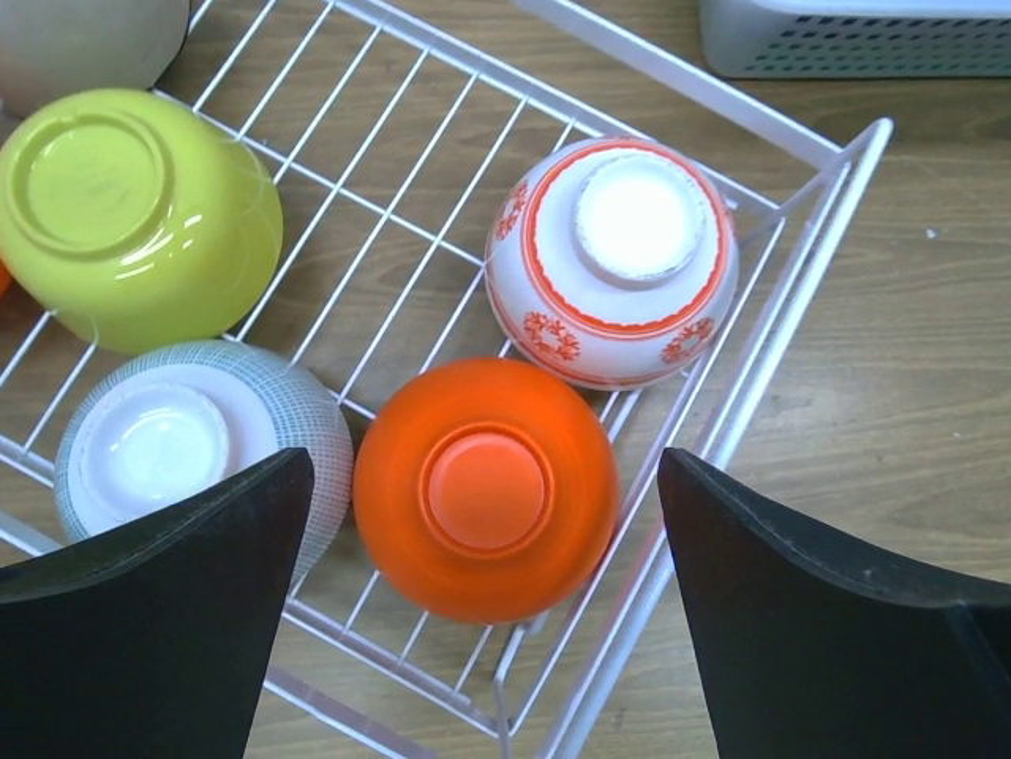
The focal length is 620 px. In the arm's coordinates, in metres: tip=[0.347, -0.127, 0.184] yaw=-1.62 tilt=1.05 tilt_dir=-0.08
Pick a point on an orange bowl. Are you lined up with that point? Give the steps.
Orange bowl: pixel (485, 473)
Where the gripper would land, going straight down: (479, 475)
Gap right in the picture: about 0.002 m
Gap up in the picture: about 0.001 m
Picture right, in the arm's axes = (cos(yaw), sin(yaw)) = (cos(-1.62), sin(-1.62)) = (-0.049, -0.999)
Picture up, in the arm's axes = (-sin(yaw), cos(yaw)) = (0.999, -0.049)
Move = gap right * picture right + gap up * picture up = 0.002 * (-0.049, -0.999) + 0.001 * (0.999, -0.049) = (0.001, -0.002) m
New position = tip + move = (0.347, -0.127) + (0.001, -0.002) = (0.348, -0.129) m
Distance to move = sqrt(0.001^2 + (-0.002)^2) = 0.002 m
Lined up (within 0.02 m)? 0.002 < 0.02, so yes
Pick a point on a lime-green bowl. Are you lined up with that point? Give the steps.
Lime-green bowl: pixel (142, 217)
Where the gripper would land, going straight down: (479, 475)
Gap right in the picture: about -0.128 m
Gap up in the picture: about 0.096 m
Picture right, in the arm's axes = (cos(yaw), sin(yaw)) = (cos(-1.62), sin(-1.62)) = (-0.049, -0.999)
Picture up, in the arm's axes = (-sin(yaw), cos(yaw)) = (0.999, -0.049)
Move = gap right * picture right + gap up * picture up = -0.128 * (-0.049, -0.999) + 0.096 * (0.999, -0.049) = (0.102, 0.123) m
New position = tip + move = (0.347, -0.127) + (0.102, 0.123) = (0.449, -0.004) m
Distance to move = sqrt(0.102^2 + 0.123^2) = 0.160 m
Lined up (within 0.02 m)? 0.160 >= 0.02, so no
